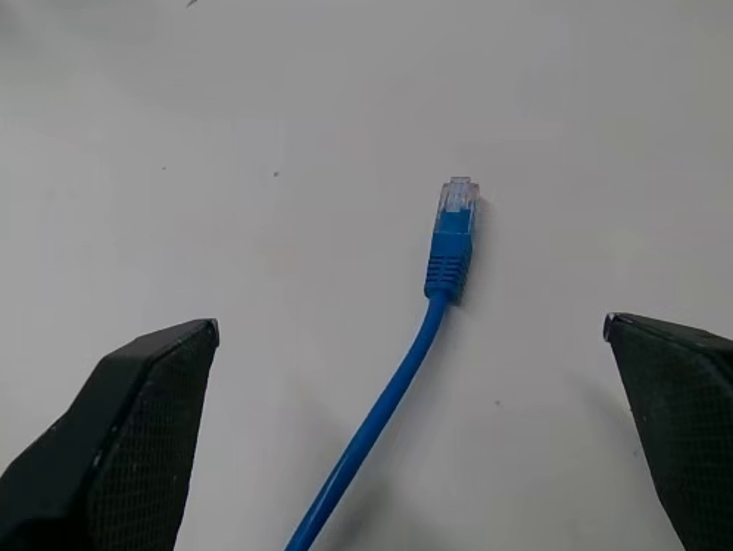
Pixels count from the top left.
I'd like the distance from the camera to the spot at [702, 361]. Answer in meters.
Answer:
That's 0.075 m.
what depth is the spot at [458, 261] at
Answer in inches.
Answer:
6.3 in from the camera.
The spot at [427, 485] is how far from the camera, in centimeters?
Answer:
The camera is 13.6 cm from the spot at [427, 485].
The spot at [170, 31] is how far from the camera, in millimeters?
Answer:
Roughly 236 mm.
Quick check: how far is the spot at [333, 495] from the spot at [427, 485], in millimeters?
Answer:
Somewhere around 24 mm.
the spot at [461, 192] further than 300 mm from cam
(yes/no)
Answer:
No
